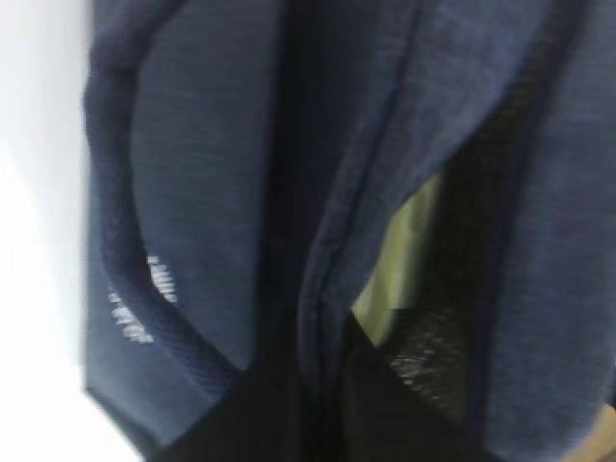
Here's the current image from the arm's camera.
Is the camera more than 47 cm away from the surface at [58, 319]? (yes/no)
No
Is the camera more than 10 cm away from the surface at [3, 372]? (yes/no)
Yes
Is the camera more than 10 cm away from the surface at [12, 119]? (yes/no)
Yes
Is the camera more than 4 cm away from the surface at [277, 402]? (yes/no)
Yes
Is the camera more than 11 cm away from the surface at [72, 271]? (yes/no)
Yes
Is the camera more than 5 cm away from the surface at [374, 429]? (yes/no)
Yes
